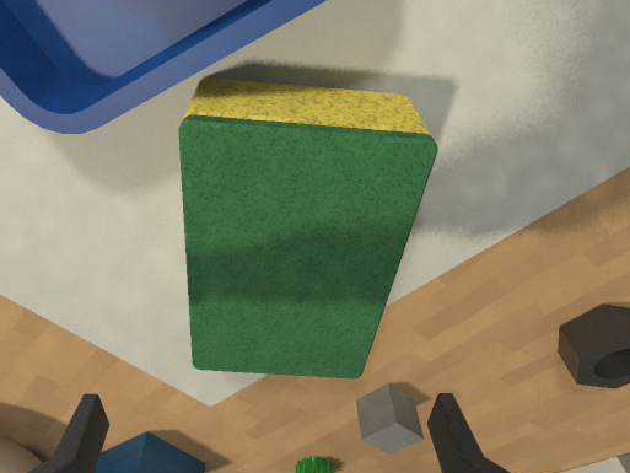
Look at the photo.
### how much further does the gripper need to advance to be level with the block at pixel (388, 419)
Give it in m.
0.065

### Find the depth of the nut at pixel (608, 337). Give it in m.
0.209

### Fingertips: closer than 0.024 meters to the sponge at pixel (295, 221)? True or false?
False

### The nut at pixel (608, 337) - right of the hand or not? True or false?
True

